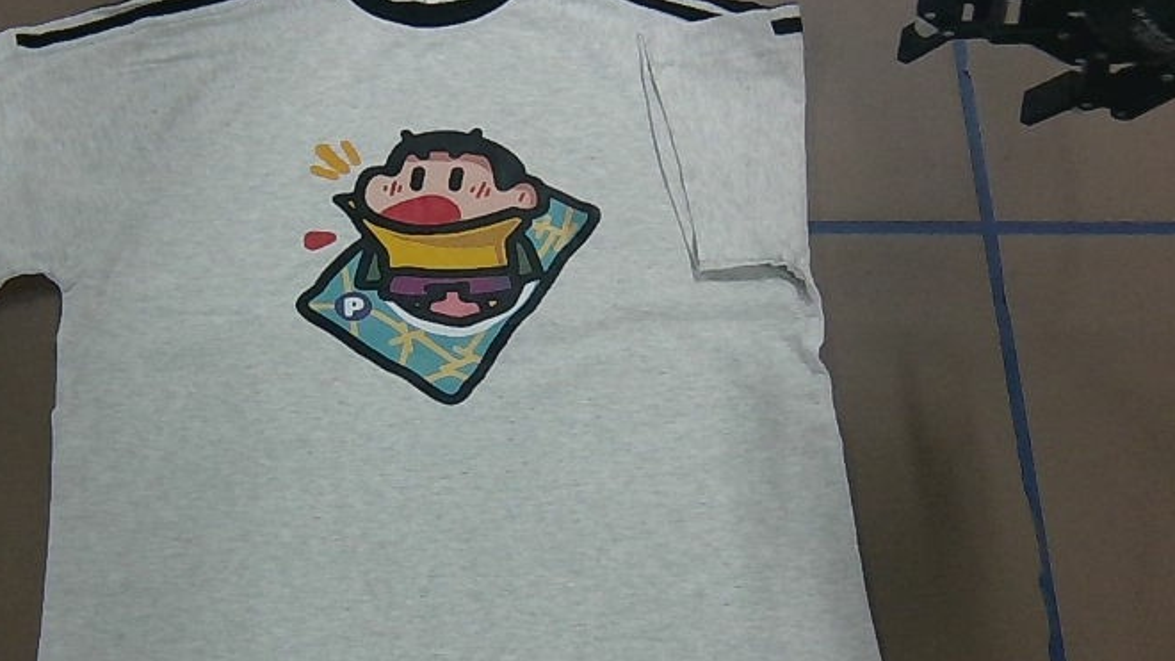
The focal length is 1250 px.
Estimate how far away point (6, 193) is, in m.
0.90
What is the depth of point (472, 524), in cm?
81.9
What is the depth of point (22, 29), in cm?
94.3
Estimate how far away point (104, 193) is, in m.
0.90
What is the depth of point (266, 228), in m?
0.90
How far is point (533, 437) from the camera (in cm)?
84.6
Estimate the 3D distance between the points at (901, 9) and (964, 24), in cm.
33.1
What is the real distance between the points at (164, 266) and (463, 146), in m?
0.23
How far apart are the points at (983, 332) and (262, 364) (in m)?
0.50
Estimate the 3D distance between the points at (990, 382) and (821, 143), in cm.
21.4
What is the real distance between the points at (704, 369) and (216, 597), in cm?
36.1
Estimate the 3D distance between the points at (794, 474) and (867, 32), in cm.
37.1
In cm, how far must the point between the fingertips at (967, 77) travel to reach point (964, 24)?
7.3
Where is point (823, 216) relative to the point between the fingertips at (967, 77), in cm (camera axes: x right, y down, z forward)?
-3.7, 6.0, 16.8
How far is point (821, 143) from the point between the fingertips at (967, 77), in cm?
19.5
